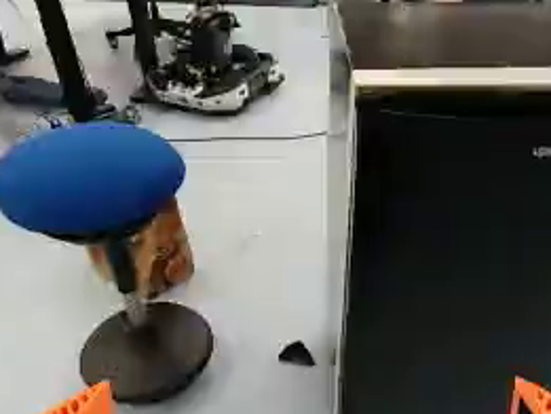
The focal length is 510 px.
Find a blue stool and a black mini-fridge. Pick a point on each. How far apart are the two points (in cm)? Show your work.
Blue stool: pixel (87, 184), depth ~ 84.4 cm
Black mini-fridge: pixel (533, 157), depth ~ 57.0 cm
Gap in the image plane ~ 62.3 cm
Depth gap = 84.4 - 57.0 = 27.4 cm
Distance = sqrt(gap in the image plane**2 + depth gap**2) = sqrt(62.3**2 + 27.4**2) = 68.1 cm
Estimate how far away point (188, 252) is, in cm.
147.7
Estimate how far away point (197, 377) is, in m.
1.233
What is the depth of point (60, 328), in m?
1.364
